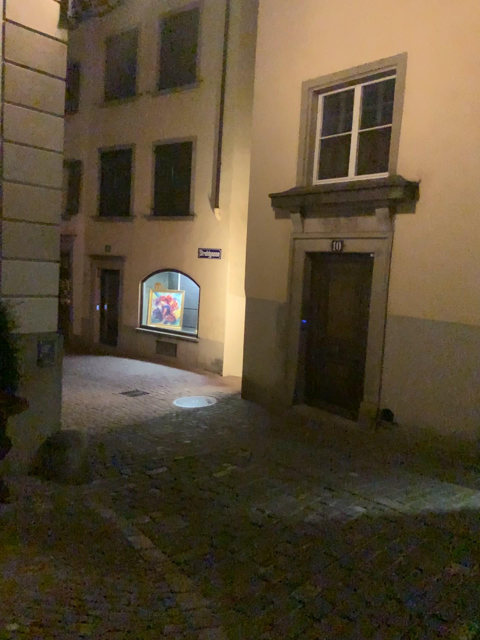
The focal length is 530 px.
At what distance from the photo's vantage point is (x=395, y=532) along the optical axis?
386cm

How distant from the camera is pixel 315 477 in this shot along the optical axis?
4.99 metres

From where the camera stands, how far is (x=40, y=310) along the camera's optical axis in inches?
183

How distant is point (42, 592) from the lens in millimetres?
2807

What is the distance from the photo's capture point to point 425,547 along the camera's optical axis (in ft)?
12.0

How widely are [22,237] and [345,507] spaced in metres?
3.48

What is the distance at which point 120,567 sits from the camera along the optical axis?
3.19m

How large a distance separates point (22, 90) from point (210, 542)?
387 centimetres

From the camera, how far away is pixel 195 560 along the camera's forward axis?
3383mm

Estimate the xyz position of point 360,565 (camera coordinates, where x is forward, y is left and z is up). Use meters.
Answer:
(3.37, -0.77, -1.60)

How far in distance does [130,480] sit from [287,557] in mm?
1829

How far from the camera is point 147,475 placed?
4.88 metres

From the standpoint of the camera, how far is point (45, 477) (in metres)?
4.62

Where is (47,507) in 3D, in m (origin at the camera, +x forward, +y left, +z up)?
(3.96, 1.43, -1.45)

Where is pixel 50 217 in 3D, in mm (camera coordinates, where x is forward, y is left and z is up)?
(4625, 1642, 829)

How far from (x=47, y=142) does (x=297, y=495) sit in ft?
12.2
